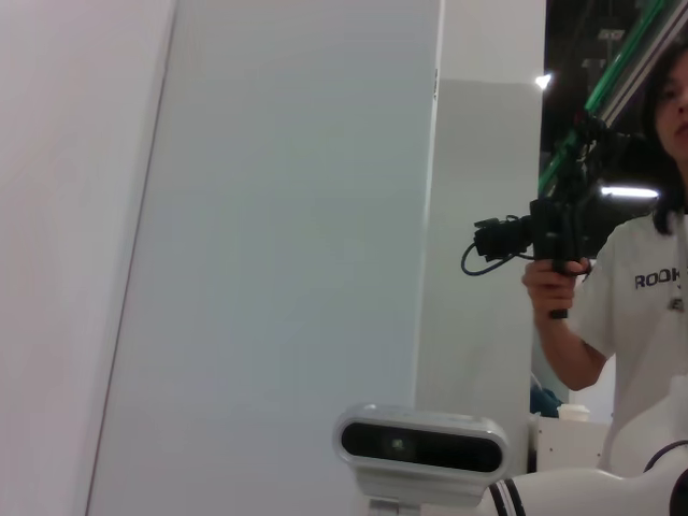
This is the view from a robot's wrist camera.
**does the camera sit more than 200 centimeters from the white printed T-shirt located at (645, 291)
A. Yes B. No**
B. No

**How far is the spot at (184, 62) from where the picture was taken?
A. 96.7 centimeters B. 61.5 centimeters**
A. 96.7 centimeters

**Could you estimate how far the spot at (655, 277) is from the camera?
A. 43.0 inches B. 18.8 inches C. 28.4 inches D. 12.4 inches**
A. 43.0 inches

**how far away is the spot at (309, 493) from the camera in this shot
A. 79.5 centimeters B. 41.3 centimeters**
A. 79.5 centimeters

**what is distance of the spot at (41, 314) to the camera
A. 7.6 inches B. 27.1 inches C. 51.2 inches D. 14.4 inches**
B. 27.1 inches

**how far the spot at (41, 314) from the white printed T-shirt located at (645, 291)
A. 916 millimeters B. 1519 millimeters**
A. 916 millimeters

